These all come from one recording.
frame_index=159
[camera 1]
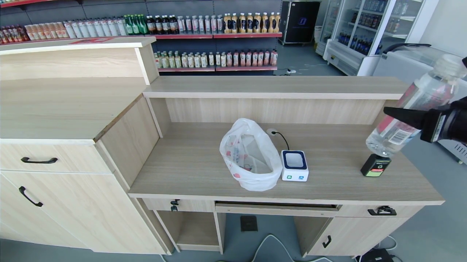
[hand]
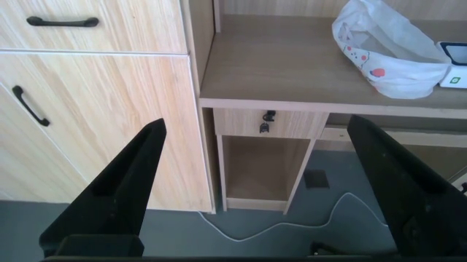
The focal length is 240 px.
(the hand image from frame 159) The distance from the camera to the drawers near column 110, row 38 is 45.7 centimeters.
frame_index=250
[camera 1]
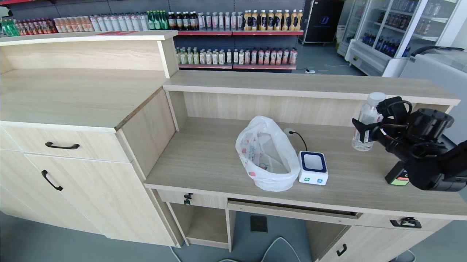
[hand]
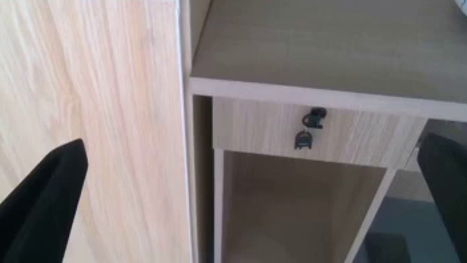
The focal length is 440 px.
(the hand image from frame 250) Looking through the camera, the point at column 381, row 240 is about 119.3 centimeters away.
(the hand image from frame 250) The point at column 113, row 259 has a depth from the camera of 92.0 centimeters.
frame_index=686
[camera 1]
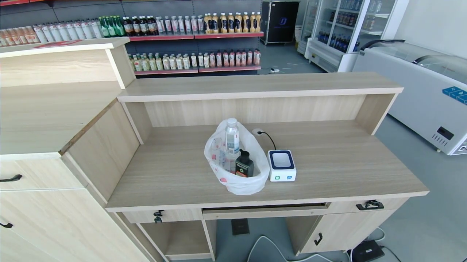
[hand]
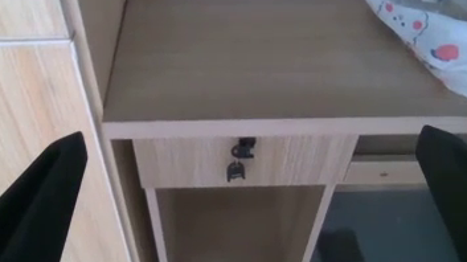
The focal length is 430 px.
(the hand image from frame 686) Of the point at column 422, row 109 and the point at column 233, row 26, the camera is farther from the point at column 233, row 26.
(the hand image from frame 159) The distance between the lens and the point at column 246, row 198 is 102.8 centimeters.
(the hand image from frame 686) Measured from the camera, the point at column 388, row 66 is 60.9 centimeters away.
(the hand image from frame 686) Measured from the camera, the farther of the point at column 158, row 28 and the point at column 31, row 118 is the point at column 158, row 28.
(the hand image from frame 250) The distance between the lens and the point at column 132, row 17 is 52.3 centimeters.
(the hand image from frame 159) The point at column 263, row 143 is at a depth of 119.9 centimeters.
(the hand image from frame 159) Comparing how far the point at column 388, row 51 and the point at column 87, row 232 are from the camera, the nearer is the point at column 87, row 232.
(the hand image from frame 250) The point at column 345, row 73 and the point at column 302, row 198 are 60.9 centimeters apart.
